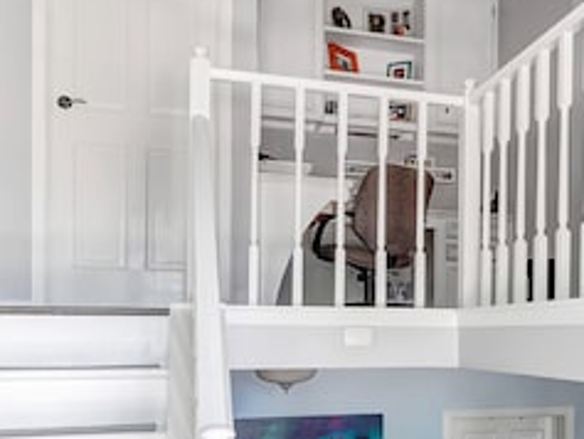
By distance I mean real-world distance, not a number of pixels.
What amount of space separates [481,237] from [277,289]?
148 cm

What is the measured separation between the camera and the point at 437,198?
438cm

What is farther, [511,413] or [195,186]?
[511,413]

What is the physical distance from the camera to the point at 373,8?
5060mm

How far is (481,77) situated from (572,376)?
342cm

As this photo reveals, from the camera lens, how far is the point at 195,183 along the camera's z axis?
7.51 ft

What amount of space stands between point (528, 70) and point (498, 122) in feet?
0.87

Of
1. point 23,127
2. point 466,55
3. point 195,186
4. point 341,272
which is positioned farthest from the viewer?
point 466,55

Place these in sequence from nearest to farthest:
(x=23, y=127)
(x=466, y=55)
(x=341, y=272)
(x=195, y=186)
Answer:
1. (x=195, y=186)
2. (x=341, y=272)
3. (x=23, y=127)
4. (x=466, y=55)

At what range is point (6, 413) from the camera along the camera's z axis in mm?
2355

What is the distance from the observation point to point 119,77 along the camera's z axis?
153 inches

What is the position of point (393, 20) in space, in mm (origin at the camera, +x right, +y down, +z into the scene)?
(683, -1254, 5044)

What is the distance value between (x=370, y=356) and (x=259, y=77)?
1078 mm

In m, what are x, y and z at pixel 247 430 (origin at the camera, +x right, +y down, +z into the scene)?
(-0.23, 1.16, 4.16)

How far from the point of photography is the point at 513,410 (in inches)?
172

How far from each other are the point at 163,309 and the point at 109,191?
48.0 inches

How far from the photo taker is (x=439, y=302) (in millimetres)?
4423

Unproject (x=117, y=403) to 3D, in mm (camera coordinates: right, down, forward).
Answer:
(-516, 568, 2394)

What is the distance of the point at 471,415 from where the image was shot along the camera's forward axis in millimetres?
4362

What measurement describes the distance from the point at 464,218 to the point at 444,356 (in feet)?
1.73

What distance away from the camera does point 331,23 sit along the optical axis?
16.3 ft

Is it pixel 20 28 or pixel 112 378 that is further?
pixel 20 28

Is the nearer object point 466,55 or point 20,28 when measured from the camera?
point 20,28
